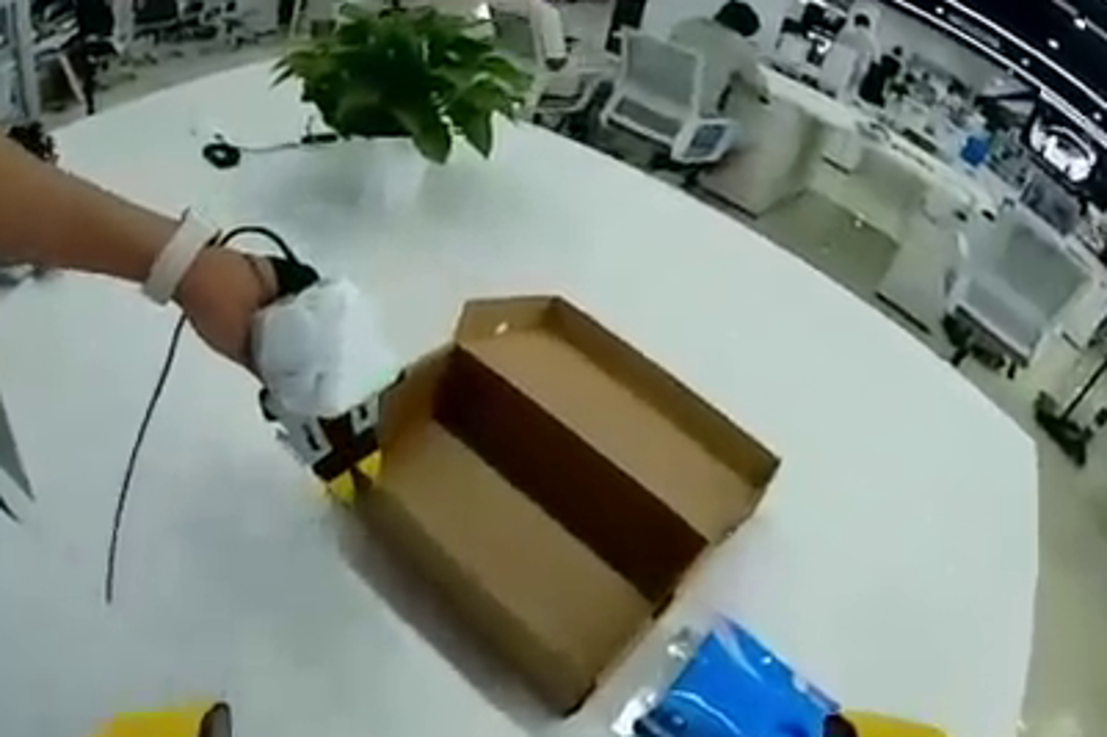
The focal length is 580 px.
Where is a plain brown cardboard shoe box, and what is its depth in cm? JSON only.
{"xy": [556, 487], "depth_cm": 51.4}
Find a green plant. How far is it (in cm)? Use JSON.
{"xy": [396, 73], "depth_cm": 66.9}
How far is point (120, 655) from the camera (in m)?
0.377
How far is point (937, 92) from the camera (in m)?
3.344
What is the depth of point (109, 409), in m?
0.528
